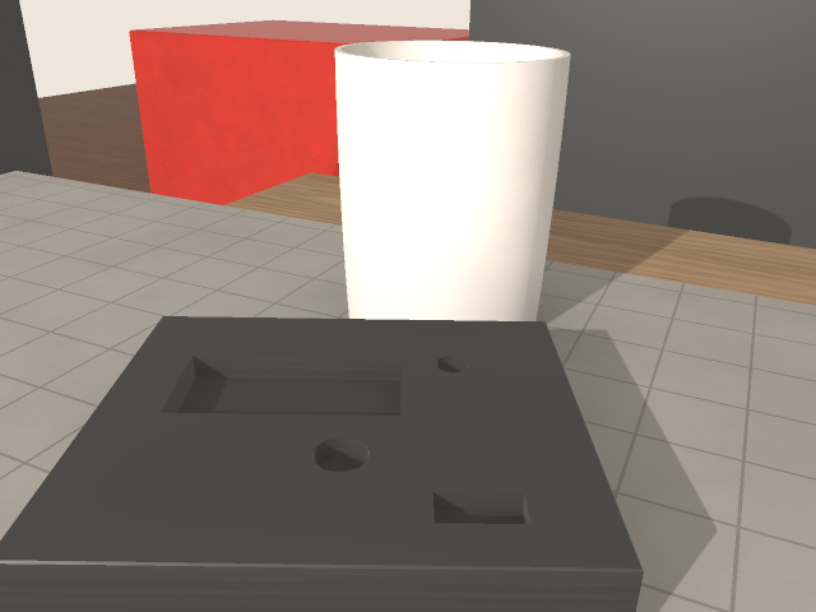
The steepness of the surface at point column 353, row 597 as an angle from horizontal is 90 deg.
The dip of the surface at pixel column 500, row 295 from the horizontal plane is 87 deg.
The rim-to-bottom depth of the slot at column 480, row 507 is 0.006m.
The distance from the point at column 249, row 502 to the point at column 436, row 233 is 0.129m.
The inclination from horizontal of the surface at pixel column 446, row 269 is 88 deg.
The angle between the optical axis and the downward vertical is 65 deg.
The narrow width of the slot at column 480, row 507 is 0.011m.
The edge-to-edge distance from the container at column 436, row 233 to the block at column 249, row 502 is 0.017m.
